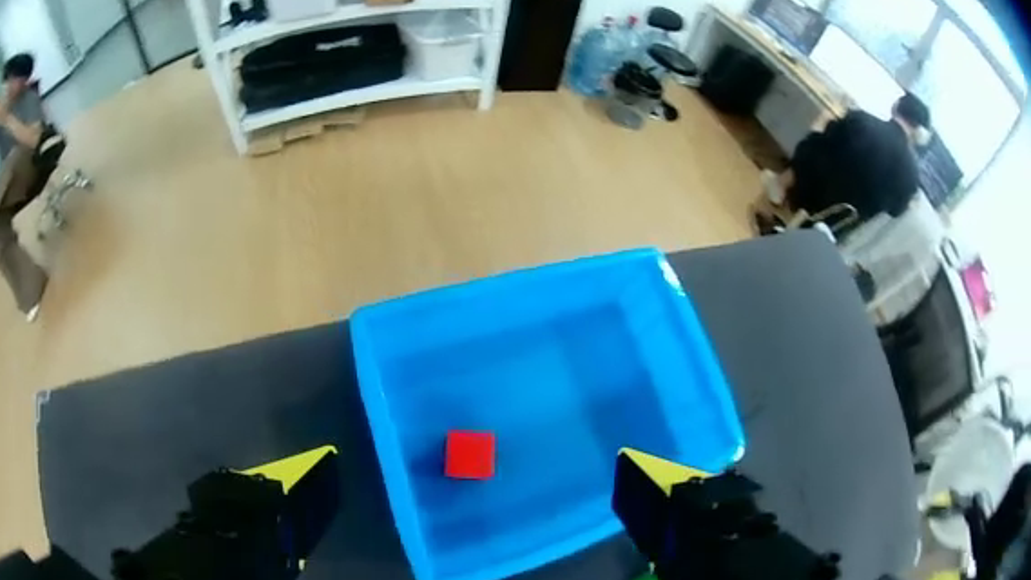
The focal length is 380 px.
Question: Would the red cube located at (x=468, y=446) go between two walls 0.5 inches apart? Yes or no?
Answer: No

